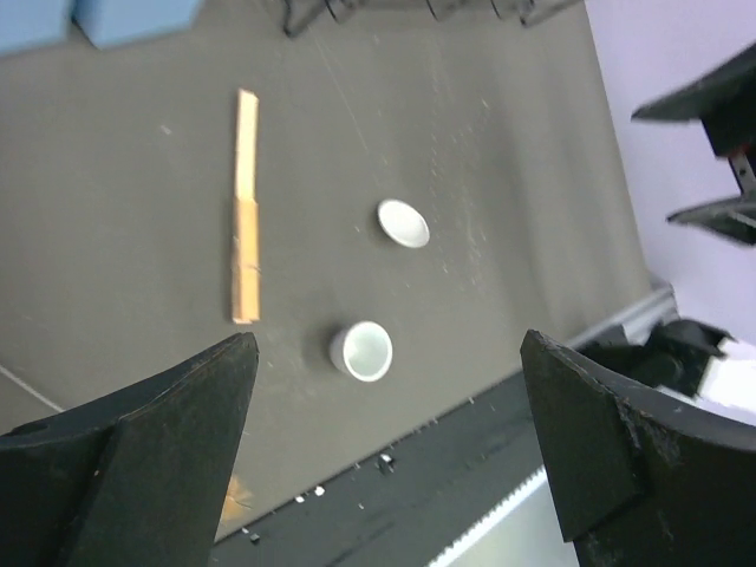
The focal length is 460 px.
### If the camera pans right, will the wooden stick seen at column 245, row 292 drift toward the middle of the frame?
no

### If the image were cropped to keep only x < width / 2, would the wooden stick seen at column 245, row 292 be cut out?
no

